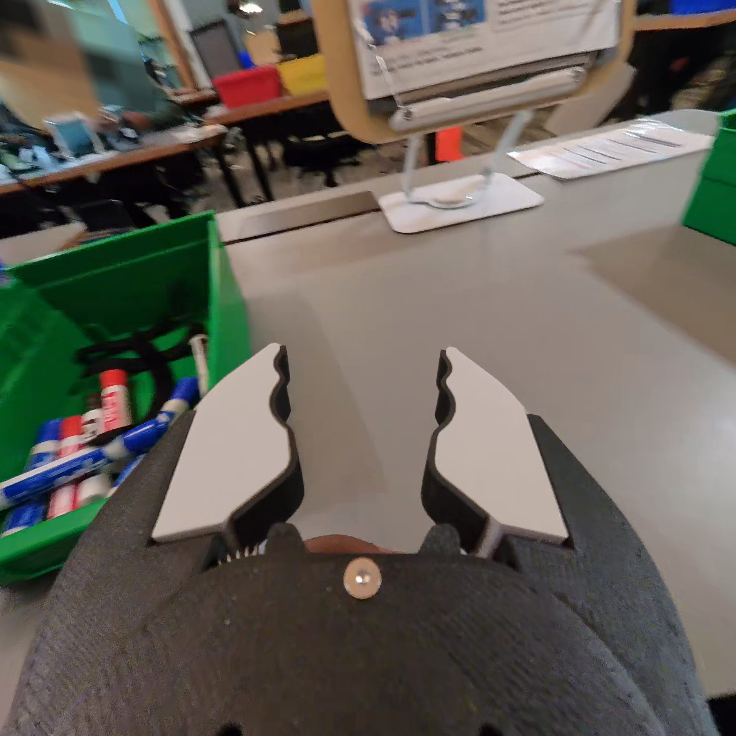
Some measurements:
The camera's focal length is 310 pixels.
Q1. What depth would a depth sensor at the camera report for pixel (x=585, y=157)?
(A) 0.79 m
(B) 0.54 m
A1. (B)

Q2. What depth would a depth sensor at the camera report for pixel (x=197, y=519)?
(A) 0.06 m
(B) 0.13 m
A2. (A)

Q3. What depth would a depth sensor at the camera report for pixel (x=492, y=11)?
(A) 0.20 m
(B) 0.50 m
(C) 0.13 m
(D) 0.32 m
A3. (D)

Q4. What depth would a depth sensor at the camera report for pixel (x=179, y=456)?
(A) 0.17 m
(B) 0.08 m
(C) 0.11 m
A4. (B)

Q5. What depth would a depth sensor at the camera report for pixel (x=310, y=275)?
(A) 0.21 m
(B) 0.10 m
(C) 0.05 m
(D) 0.42 m
A5. (D)

Q6. What depth would a depth sensor at the camera report for pixel (x=263, y=725)?
(A) 0.06 m
(B) 0.09 m
(C) 0.14 m
(D) 0.04 m
A6. (D)

Q7. How far does the camera sit from pixel (x=467, y=216)?
(A) 0.27 m
(B) 0.16 m
(C) 0.46 m
A7. (C)

Q8. how far is pixel (x=179, y=456) from pixel (x=197, y=519) in real life
(A) 0.07 m
(B) 0.02 m
(C) 0.04 m
A8. (B)

